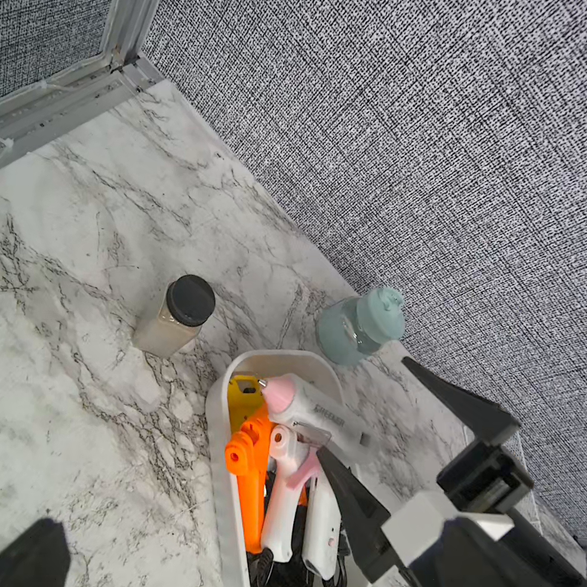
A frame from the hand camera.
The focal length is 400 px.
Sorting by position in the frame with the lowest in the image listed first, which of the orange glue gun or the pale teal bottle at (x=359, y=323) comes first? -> The orange glue gun
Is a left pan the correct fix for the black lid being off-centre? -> Yes
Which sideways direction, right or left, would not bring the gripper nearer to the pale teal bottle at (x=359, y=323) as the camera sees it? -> Left
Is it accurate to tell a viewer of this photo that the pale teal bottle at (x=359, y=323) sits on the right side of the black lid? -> Yes
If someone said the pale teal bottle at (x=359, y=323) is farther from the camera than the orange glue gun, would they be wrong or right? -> Right
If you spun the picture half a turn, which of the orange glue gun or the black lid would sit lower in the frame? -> The black lid
